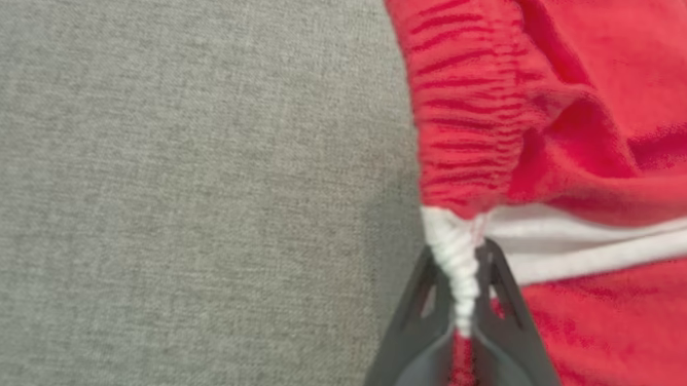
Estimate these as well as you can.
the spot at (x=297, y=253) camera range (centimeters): 14
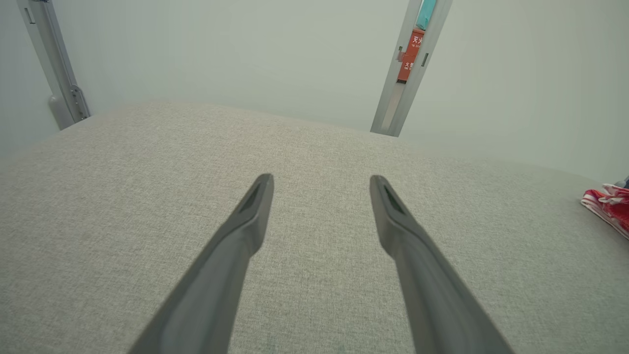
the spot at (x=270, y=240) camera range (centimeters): 22
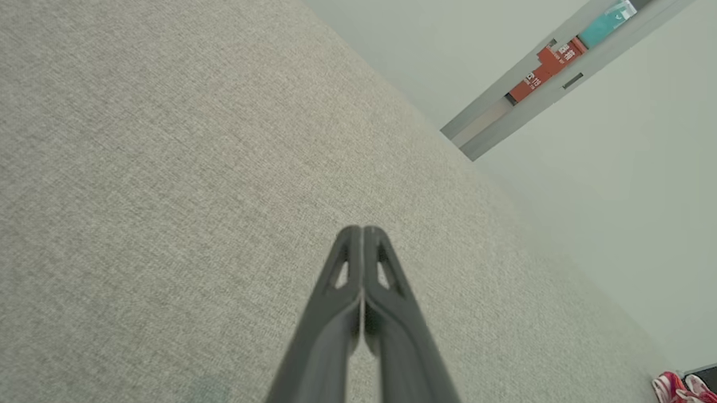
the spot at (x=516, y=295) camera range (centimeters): 33
